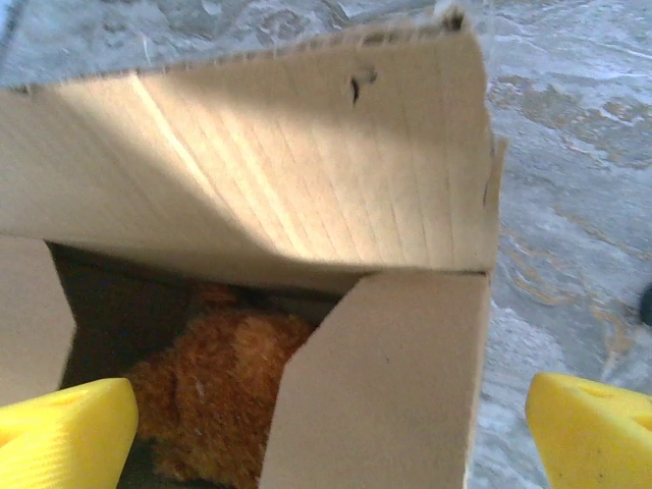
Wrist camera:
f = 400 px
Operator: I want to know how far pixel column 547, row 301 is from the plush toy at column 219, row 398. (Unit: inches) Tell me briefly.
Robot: 7.8 inches or so.
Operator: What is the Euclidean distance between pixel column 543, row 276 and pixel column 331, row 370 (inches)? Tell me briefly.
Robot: Estimated: 7.2 inches.
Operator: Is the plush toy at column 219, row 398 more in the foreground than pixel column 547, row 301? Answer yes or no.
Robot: yes
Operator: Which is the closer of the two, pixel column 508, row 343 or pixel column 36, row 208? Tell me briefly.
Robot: That would be pixel column 36, row 208.
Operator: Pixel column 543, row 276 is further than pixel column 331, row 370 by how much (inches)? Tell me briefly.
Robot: My estimate is 4.9 inches.
